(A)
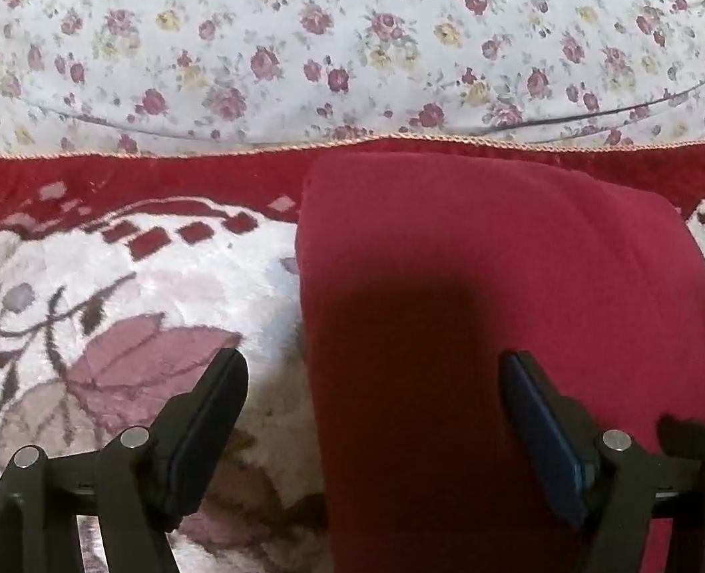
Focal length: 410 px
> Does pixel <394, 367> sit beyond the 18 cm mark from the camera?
no
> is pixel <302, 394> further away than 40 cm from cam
no
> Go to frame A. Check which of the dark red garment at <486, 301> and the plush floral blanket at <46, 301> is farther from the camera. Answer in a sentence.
Of the pair the dark red garment at <486, 301> and the plush floral blanket at <46, 301>, the one farther out is the plush floral blanket.
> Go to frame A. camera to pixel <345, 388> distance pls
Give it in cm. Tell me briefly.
From the lens, pixel <345, 388> is about 12.3 cm away.
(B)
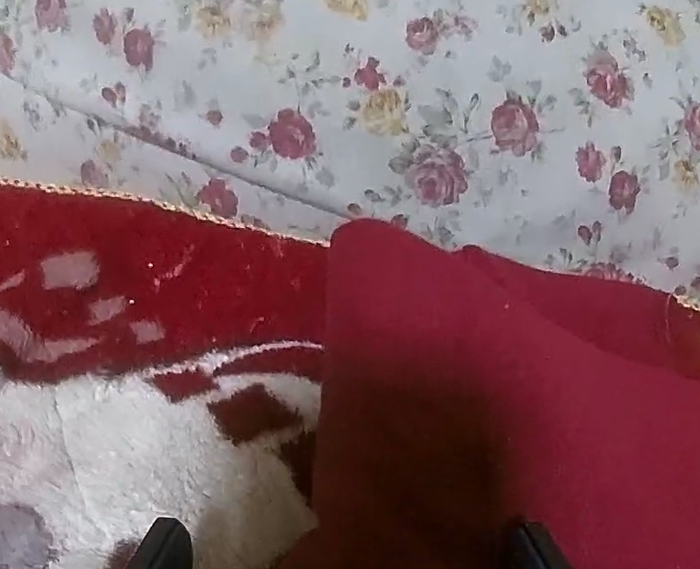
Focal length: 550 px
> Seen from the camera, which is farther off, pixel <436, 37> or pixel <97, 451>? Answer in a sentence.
Of the pair pixel <436, 37> and pixel <97, 451>, the one farther out is pixel <436, 37>.
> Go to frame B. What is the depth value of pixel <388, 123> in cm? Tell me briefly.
The distance between the lens and pixel <388, 123> is 25.8 cm.
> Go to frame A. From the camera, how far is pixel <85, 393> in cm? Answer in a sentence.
Relative to the camera, pixel <85, 393> sits at a depth of 16.0 cm.
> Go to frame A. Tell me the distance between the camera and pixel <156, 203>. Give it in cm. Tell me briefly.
Pixel <156, 203> appears at a camera distance of 27.5 cm.
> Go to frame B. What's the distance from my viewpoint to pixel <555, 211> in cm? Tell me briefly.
Looking through the camera, pixel <555, 211> is about 26.8 cm away.
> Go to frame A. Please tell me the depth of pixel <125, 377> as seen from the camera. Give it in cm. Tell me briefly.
Pixel <125, 377> appears at a camera distance of 16.9 cm.
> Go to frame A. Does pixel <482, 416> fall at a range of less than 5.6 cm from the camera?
no
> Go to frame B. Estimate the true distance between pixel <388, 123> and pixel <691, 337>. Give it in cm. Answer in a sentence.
Measured in 3D, the distance from pixel <388, 123> to pixel <691, 337> is 18.6 cm.
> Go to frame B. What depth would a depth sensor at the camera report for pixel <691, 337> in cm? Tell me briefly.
The camera's distance to pixel <691, 337> comes out to 24.1 cm.
